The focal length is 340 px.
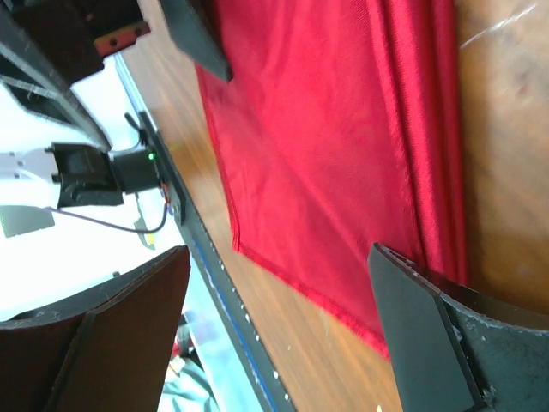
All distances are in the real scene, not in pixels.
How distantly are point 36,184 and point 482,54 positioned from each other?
0.475 metres

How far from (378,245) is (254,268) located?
187 millimetres

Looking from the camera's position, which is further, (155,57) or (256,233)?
(155,57)

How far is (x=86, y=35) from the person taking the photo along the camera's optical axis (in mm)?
217

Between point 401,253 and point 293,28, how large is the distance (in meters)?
0.113

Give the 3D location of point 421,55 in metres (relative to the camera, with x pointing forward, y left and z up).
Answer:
(0.101, -0.042, 0.047)

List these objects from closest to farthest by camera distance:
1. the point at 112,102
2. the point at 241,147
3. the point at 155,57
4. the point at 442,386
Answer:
1. the point at 442,386
2. the point at 241,147
3. the point at 155,57
4. the point at 112,102

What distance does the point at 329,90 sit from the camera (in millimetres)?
149

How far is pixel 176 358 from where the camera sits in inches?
38.55

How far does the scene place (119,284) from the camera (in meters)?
0.097

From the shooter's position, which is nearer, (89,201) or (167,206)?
(89,201)

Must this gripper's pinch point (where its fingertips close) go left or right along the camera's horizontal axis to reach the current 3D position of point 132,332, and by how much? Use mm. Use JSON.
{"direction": "left", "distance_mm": 39}

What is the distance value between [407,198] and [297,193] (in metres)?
0.087

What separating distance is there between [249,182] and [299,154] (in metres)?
0.083

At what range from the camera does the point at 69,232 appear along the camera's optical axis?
1481 millimetres

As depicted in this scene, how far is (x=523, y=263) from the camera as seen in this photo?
0.100m

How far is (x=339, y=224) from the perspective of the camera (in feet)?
0.563

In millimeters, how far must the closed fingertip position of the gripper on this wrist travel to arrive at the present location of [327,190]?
44

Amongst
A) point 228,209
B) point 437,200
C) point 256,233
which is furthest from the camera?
point 228,209

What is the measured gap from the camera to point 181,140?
0.411 m

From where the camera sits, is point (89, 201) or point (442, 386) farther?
point (89, 201)

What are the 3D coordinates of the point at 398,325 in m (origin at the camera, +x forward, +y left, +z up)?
(0.113, -0.039, -0.038)

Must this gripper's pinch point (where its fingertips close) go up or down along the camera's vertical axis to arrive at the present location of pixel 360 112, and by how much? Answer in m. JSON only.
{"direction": "up", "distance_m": 0.058}

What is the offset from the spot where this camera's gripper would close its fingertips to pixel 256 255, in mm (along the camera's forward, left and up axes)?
(140, 20, -20)

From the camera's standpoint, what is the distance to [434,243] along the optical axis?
0.115 meters

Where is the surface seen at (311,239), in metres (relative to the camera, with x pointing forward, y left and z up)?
(0.202, -0.018, -0.017)

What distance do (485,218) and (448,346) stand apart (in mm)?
48
